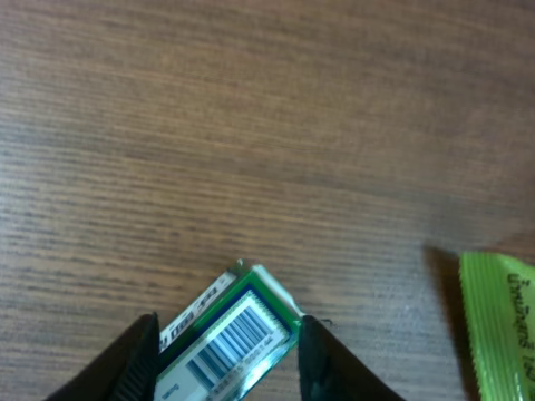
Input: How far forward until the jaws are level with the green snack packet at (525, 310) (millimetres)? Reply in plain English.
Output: Looking down the gripper's axis, the fingertips are behind the green snack packet at (525, 310) by 27 mm.
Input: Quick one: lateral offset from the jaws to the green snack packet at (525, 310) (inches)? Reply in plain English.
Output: The arm's lateral step to align the jaws with the green snack packet at (525, 310) is 4.1 in right.
